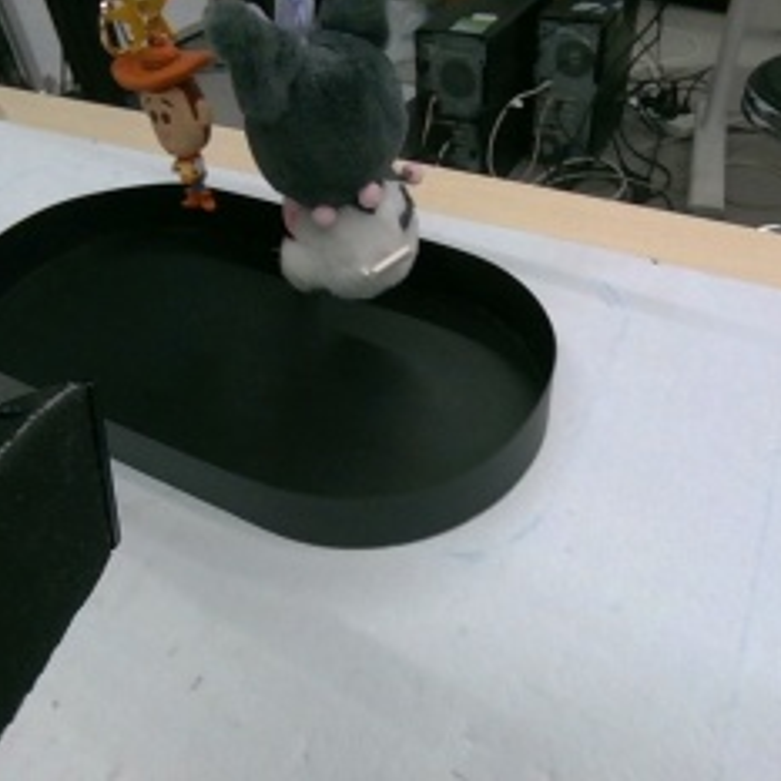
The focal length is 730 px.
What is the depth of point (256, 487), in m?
0.251
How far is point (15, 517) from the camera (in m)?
0.074
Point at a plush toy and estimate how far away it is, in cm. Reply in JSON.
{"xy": [313, 75], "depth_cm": 26.1}
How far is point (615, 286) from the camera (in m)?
0.359
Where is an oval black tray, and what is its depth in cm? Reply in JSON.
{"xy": [340, 417], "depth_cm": 30.6}
